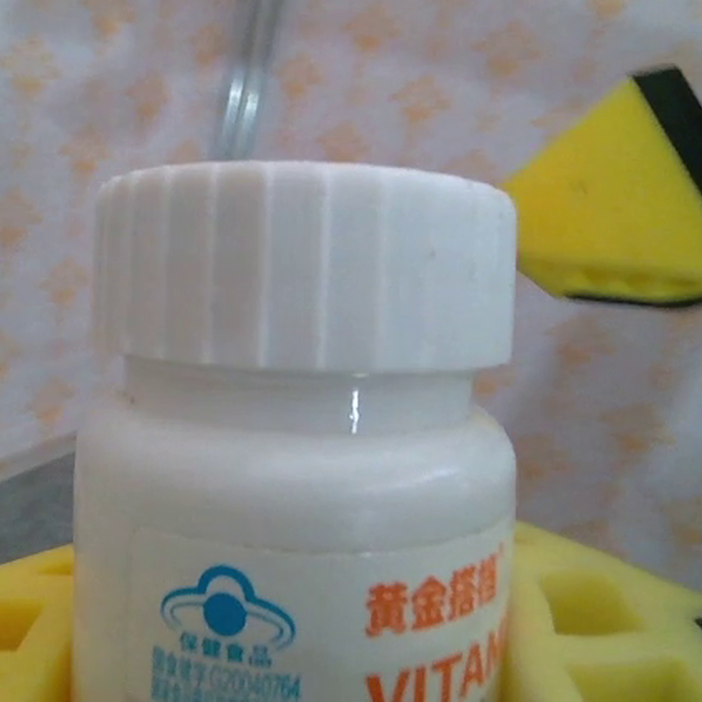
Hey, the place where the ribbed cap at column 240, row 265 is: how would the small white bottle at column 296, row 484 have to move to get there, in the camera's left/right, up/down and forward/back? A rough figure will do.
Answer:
Left 4 millimetres, then up 16 millimetres, then back 1 millimetre
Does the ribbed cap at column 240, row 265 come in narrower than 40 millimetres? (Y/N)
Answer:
Y
